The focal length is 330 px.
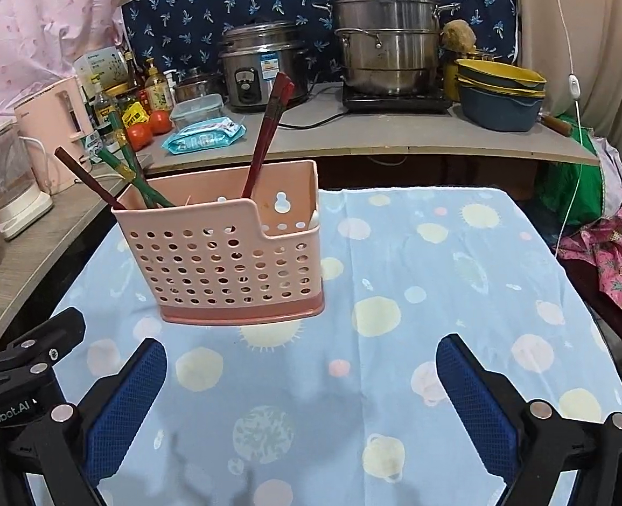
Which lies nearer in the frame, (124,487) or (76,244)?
(124,487)

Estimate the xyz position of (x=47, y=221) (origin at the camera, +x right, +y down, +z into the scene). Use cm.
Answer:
(-51.1, -5.9, 49.9)

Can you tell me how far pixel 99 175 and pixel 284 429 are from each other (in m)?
0.671

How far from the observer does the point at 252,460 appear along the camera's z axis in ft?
0.746

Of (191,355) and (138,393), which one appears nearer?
(138,393)

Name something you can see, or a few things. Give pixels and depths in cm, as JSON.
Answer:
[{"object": "shelf", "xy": [382, 139], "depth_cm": 64.5}, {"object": "blue patterned tablecloth", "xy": [408, 316], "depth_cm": 32.8}, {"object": "pink perforated utensil holder", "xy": [224, 258], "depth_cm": 28.9}, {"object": "rice cooker", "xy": [260, 64], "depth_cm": 79.7}, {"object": "steel steamer pot", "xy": [386, 36], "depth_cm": 65.4}]

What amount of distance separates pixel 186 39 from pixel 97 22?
365 mm

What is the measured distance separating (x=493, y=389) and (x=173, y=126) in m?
1.056

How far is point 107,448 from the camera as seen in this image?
63 millimetres

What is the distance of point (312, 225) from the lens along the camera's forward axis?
28.8cm

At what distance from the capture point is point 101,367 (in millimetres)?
296

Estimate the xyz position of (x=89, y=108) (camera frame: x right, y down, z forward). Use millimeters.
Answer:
(-637, -415, 739)

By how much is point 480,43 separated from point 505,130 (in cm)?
42.6

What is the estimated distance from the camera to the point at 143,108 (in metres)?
0.961

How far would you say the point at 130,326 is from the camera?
339 mm

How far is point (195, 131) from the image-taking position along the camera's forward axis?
2.321 ft

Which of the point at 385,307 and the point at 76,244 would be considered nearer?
the point at 385,307

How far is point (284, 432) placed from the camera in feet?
0.806
